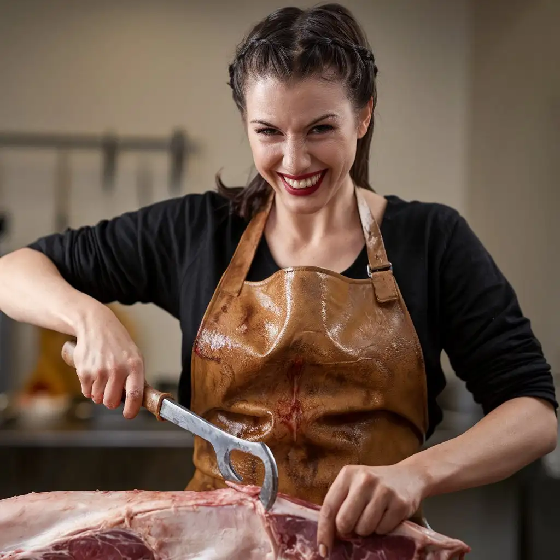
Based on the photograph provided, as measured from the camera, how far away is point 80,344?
132 cm

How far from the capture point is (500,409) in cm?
134

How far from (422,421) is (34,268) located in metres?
0.80

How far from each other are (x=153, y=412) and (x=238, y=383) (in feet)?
0.74

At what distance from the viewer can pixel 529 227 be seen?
10.8 feet

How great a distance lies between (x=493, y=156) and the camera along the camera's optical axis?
11.6 ft

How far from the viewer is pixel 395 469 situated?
1146mm

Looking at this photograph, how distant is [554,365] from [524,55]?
1307 millimetres

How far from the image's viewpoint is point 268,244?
1.57m

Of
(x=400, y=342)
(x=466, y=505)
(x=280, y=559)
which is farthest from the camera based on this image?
(x=466, y=505)

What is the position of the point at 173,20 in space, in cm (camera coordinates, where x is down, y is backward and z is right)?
(-123, -371, -50)

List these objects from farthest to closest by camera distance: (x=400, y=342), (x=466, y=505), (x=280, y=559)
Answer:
(x=466, y=505) > (x=400, y=342) > (x=280, y=559)

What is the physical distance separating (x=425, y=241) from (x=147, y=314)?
2448mm

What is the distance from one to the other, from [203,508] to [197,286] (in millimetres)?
465

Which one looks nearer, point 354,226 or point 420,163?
point 354,226

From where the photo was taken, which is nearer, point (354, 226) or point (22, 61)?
point (354, 226)

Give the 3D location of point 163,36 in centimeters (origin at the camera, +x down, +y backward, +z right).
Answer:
(-115, -371, -55)

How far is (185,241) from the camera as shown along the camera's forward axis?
5.20 feet

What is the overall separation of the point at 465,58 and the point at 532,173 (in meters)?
0.83

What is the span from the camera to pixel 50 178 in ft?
12.2

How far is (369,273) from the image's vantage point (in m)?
1.48

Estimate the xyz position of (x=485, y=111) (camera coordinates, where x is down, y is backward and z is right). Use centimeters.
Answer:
(-78, -362, 95)

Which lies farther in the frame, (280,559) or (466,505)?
(466,505)
